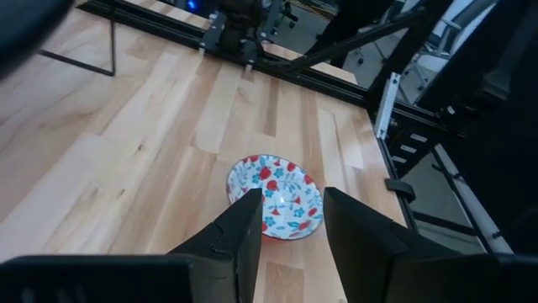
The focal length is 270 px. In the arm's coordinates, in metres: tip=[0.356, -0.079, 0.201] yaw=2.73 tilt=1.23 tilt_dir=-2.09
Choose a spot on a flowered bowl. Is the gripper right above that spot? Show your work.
Flowered bowl: pixel (264, 172)
Where the gripper would land: below the image
Offset right in the image ≈ 0.030 m
Offset up in the image ≈ 0.191 m
Image right, in the arm's axes = (cos(yaw), sin(yaw)) = (cos(2.73), sin(2.73)) = (-0.916, 0.400)
Image up, in the arm's axes = (-sin(yaw), cos(yaw)) = (-0.400, -0.916)
Move = offset right × image right + offset up × image up = 0.030 × (-0.916, 0.400) + 0.191 × (-0.400, -0.916) = (-0.104, -0.163) m
Goal = tip + move = (0.356, -0.079) + (-0.104, -0.163) = (0.252, -0.242) m
Length of the move = √((-0.104)² + (-0.163)²) = 0.193 m
Lined up (within 0.02 m)? 0.193 ≥ 0.02, so no
